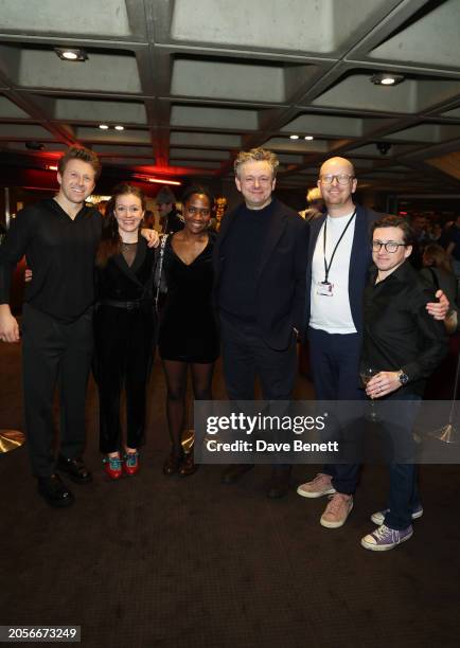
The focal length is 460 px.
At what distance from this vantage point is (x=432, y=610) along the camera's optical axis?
1.92 m

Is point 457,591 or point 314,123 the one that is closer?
point 457,591

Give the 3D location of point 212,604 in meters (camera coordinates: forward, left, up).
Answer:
(1.92, 0.07, -1.16)

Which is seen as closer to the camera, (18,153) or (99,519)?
(99,519)

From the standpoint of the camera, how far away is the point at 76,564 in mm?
2125

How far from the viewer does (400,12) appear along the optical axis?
286cm

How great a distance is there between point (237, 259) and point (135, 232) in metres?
0.60

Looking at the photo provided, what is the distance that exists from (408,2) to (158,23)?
164 cm

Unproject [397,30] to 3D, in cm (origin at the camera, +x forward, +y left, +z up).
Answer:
(344, -125, 218)

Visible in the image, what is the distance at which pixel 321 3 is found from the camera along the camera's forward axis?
3.32 m

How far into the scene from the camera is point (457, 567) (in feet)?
7.18

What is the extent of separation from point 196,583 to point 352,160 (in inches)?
356

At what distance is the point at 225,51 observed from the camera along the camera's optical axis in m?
3.52

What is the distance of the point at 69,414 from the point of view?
280cm

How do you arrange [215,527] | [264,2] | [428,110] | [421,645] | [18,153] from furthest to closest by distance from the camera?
[18,153]
[428,110]
[264,2]
[215,527]
[421,645]

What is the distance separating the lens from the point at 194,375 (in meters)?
2.90

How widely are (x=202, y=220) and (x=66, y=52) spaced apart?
2394 millimetres

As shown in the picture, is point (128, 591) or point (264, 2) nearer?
point (128, 591)

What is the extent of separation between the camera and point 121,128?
703 centimetres

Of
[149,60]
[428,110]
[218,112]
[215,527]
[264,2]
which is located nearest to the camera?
[215,527]

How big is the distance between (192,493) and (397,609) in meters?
1.28

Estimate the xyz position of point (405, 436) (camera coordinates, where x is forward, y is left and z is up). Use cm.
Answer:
(214, -81, -52)

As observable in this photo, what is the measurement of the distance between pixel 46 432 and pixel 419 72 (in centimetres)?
399
